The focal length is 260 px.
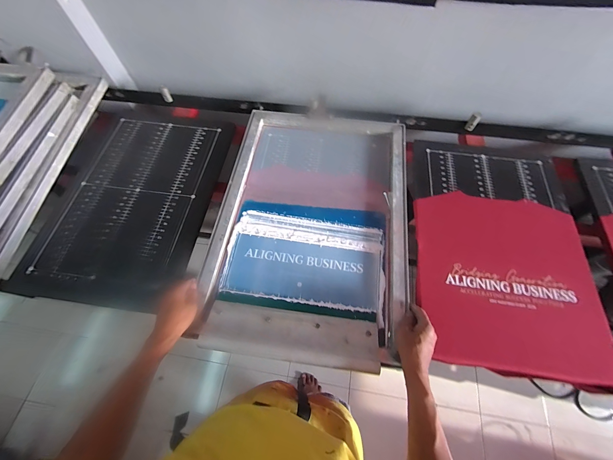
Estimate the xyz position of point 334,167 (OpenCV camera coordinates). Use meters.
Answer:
(0.082, -0.180, 0.748)

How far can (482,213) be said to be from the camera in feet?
2.249

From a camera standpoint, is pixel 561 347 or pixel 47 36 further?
pixel 47 36

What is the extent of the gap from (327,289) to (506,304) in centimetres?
40.1

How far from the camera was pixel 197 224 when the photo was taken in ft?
2.247

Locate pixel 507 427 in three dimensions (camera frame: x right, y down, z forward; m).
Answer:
(0.863, 0.851, 1.122)

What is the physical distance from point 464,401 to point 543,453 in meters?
0.315

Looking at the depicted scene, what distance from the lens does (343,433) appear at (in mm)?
431

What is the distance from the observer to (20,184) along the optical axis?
638 millimetres

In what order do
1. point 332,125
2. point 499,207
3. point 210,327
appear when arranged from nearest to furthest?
point 210,327 → point 499,207 → point 332,125

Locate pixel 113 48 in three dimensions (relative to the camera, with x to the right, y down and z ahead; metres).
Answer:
(-0.616, -0.581, 0.833)

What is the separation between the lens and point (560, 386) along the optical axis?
1.175 metres

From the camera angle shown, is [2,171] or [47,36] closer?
[2,171]

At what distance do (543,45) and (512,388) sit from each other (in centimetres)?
134.4

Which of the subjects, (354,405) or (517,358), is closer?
(517,358)

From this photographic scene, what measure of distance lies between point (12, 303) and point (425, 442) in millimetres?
2106

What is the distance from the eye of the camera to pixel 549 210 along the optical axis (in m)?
0.678

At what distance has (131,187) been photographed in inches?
28.12

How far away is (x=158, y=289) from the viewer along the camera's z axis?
61.6 centimetres

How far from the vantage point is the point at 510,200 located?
0.696 metres

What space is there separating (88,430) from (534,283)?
89.1 cm

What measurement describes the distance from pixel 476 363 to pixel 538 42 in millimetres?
814

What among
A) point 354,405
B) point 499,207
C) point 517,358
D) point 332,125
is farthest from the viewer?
point 354,405
